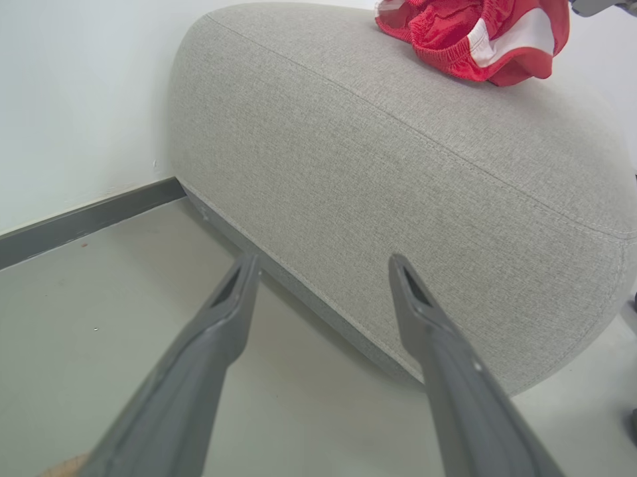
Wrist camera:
Need the camera-distance difference: the surface at (242, 171) minus the seat at (426, 199).
A: 5.5 centimeters
B: 10.2 centimeters
C: 35.1 centimeters
D: 18.9 centimeters
=> B
Need the camera-distance difference: the surface at (4, 269) minus the surface at (341, 145).
A: 11.1 centimeters
B: 7.5 centimeters
=> A
Camera distance of the surface at (110, 275)?
A: 69.6 centimeters
B: 171.2 centimeters
C: 109.1 centimeters
D: 44.3 centimeters
=> D
